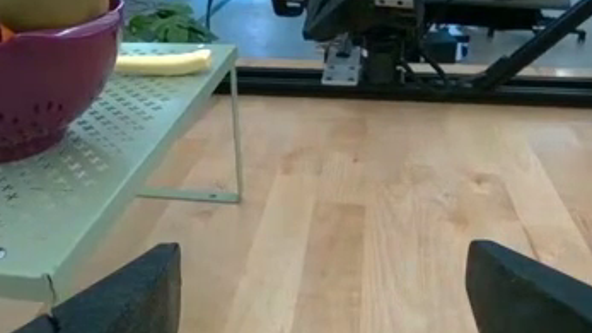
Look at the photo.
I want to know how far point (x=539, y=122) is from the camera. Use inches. 28.3 in, roughly.
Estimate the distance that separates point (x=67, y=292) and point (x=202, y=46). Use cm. ~30.7 cm
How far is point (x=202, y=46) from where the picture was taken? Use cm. I'd estimate 47.6 cm.
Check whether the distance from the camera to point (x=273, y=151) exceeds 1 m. no
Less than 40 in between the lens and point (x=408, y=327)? yes
